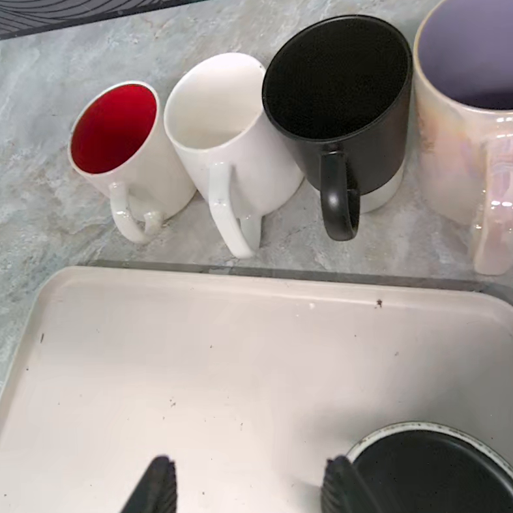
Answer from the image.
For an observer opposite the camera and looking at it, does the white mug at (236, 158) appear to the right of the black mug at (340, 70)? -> yes
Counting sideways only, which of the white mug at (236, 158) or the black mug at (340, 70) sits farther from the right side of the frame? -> the white mug
